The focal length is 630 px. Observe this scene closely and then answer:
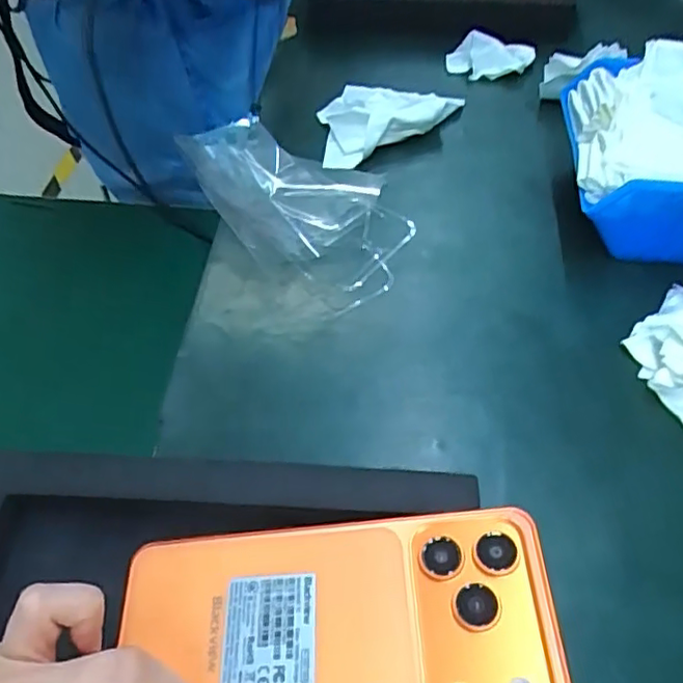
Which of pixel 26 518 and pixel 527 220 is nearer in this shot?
pixel 26 518

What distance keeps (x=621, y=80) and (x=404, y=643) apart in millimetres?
338

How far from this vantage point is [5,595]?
254 millimetres

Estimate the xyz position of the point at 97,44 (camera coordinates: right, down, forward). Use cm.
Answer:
(-23.3, -28.3, 60.3)

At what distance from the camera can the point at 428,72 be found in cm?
49.2

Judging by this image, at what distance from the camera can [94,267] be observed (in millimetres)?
696

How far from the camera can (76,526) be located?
26.7cm

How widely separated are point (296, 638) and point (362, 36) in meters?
0.450

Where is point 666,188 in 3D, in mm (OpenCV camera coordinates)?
(168, -79, 328)

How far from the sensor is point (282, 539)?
25.8cm

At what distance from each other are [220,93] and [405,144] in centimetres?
31.7

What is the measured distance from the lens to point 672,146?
1.108ft

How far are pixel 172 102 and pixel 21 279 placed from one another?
25.8cm

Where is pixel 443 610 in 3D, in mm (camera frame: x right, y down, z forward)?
(37, 98, 229)

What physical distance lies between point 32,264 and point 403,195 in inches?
19.09

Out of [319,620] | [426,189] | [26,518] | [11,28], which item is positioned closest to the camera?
[319,620]

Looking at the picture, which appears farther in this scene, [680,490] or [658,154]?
[658,154]

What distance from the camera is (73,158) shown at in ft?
4.551

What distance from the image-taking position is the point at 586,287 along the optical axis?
371 mm

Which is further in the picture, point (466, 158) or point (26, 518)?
point (466, 158)

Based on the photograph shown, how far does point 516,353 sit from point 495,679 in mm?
176

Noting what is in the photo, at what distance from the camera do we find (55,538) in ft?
0.865

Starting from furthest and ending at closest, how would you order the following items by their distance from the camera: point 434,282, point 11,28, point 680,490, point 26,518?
point 11,28 → point 434,282 → point 680,490 → point 26,518
